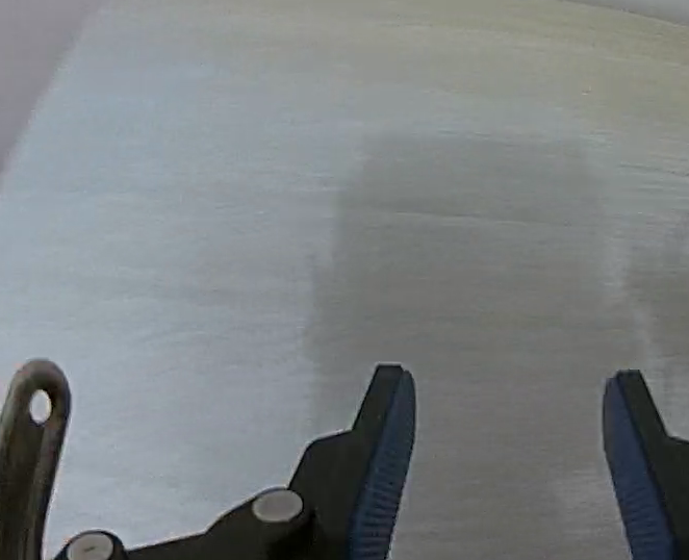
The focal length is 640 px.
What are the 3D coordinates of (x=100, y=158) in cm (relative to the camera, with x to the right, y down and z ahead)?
(-13.5, -6.1, 32.5)

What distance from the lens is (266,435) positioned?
25.7 centimetres

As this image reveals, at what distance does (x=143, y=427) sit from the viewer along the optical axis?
25.8cm

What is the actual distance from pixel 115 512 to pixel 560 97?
31.8cm

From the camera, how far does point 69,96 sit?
1.143 feet

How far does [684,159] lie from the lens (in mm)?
324

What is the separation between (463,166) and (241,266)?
0.406 ft

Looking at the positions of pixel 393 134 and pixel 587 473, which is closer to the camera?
pixel 587 473

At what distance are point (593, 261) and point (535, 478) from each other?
11.2 centimetres

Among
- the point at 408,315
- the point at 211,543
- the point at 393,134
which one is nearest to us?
the point at 211,543

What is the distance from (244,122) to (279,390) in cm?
14.9

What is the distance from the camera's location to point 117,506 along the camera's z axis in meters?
0.242

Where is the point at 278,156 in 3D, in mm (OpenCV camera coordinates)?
(-35, -62, 324)

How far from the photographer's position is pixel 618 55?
367 mm

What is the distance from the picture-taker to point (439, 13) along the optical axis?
38.3 centimetres

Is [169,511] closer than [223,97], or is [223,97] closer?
[169,511]

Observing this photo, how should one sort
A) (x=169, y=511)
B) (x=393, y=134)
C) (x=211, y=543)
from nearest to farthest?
(x=211, y=543) → (x=169, y=511) → (x=393, y=134)

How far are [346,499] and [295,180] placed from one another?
243 mm

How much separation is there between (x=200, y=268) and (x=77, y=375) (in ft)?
0.252

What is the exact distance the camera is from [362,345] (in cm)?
27.5

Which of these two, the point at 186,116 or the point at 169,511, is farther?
the point at 186,116

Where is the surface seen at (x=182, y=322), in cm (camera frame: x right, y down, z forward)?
(-7.3, 1.9, 28.1)

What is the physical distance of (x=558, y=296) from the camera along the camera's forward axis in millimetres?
284
